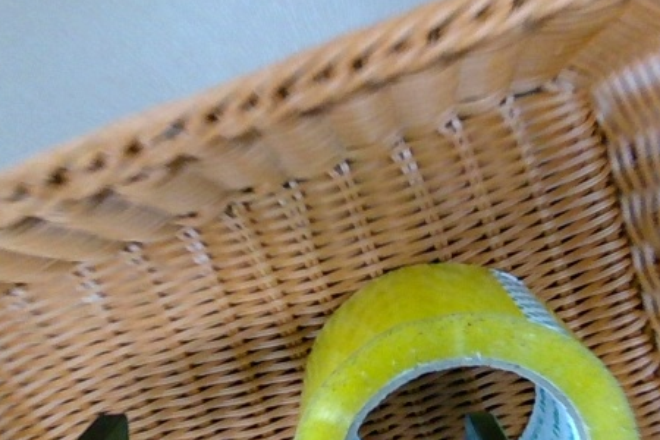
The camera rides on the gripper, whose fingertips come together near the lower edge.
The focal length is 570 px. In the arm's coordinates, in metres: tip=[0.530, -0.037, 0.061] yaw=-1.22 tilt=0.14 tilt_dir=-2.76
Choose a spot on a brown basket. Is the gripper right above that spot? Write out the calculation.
Brown basket: at (580, 125)
Where the gripper would land: (298, 426)
Offset right in the picture ~ 0.103 m
Offset up in the picture ~ 0.080 m
Picture right, in the arm's axes = (cos(yaw), sin(yaw)) = (cos(-1.22), sin(-1.22)) = (0.344, -0.939)
Picture up, in the arm's axes = (-sin(yaw), cos(yaw)) = (0.939, 0.344)
Move = offset right * picture right + offset up * picture up = 0.103 * (0.344, -0.939) + 0.080 * (0.939, 0.344) = (0.111, -0.069) m
Goal = tip + move = (0.530, -0.037) + (0.111, -0.069) = (0.641, -0.106) m
Length of the move = sqrt(0.111**2 + (-0.069)**2) = 0.131 m
Lined up (within 0.02 m)? 0.131 >= 0.02, so no
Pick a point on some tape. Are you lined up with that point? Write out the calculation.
Tape: at (423, 319)
Where the gripper would land: (298, 426)
Offset right in the picture ~ 0.035 m
Offset up in the picture ~ 0.032 m
Picture right, in the arm's axes = (cos(yaw), sin(yaw)) = (cos(-1.22), sin(-1.22)) = (0.344, -0.939)
Picture up, in the arm's axes = (-sin(yaw), cos(yaw)) = (0.939, 0.344)
Move = offset right * picture right + offset up * picture up = 0.035 * (0.344, -0.939) + 0.032 * (0.939, 0.344) = (0.042, -0.022) m
Goal = tip + move = (0.530, -0.037) + (0.042, -0.022) = (0.572, -0.059) m
Length of the move = sqrt(0.042**2 + (-0.022)**2) = 0.047 m
Lined up (within 0.02 m)? 0.047 >= 0.02, so no
